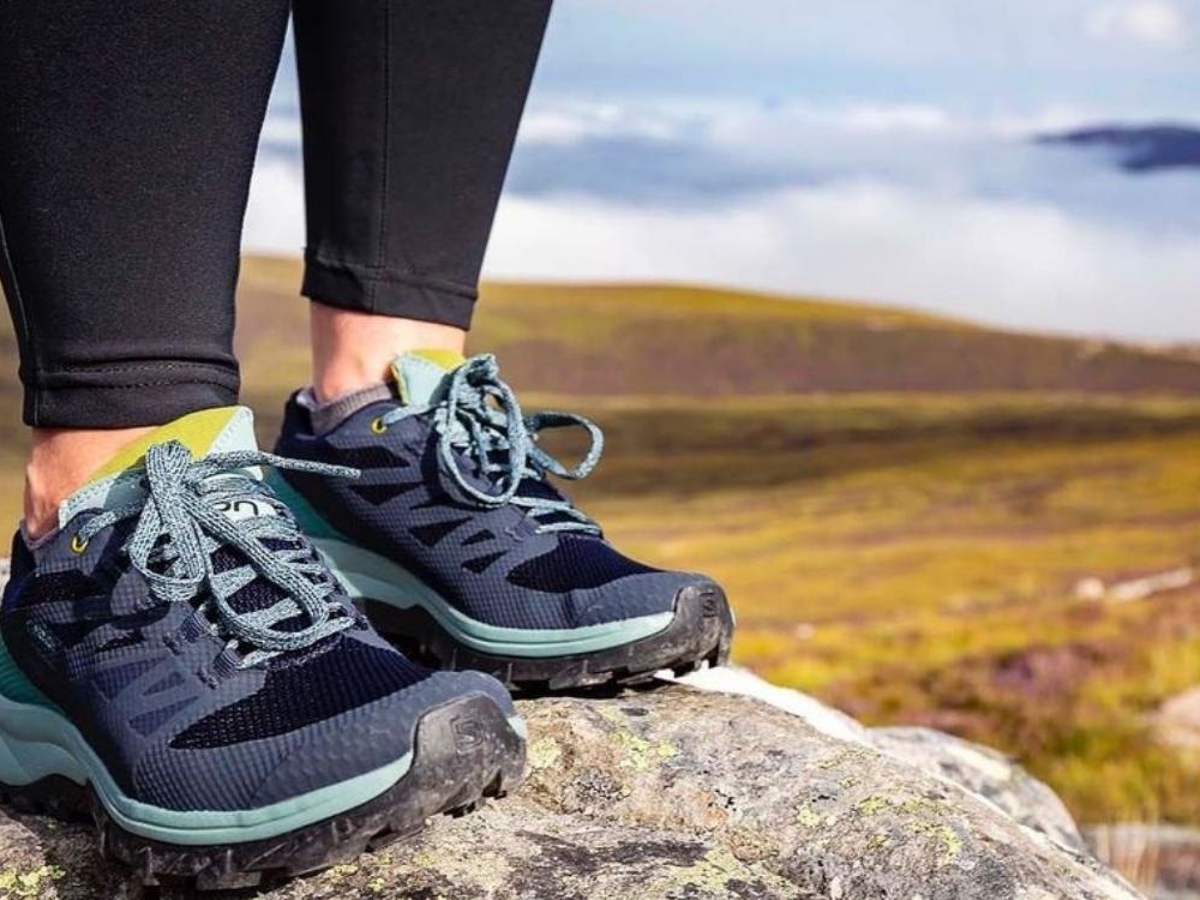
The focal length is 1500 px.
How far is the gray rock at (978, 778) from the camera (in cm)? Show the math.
Edges: (871, 728), (1089, 849)
Actual size: about 41.2 cm
Size in the image = sqrt((1089 - 871)^2 + (849 - 728)^2) = 249 px
Distance from the camera = focal length * actual size / size in the image = 1500 * 41.2 / 249 = 248.2 cm
